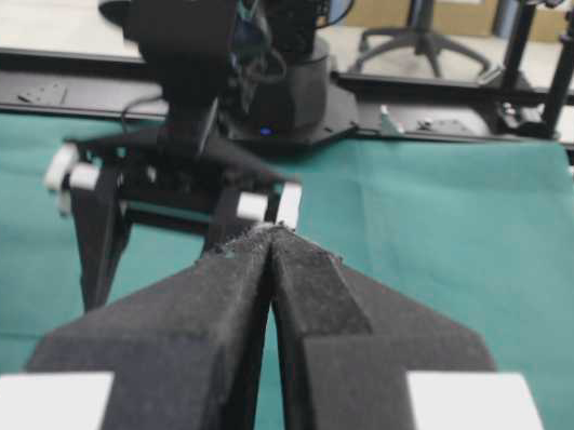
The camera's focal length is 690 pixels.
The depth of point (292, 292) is 0.08 m.
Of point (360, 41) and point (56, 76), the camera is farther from point (360, 41).
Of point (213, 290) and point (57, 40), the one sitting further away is point (57, 40).
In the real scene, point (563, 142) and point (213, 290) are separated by 0.77 m, point to point.
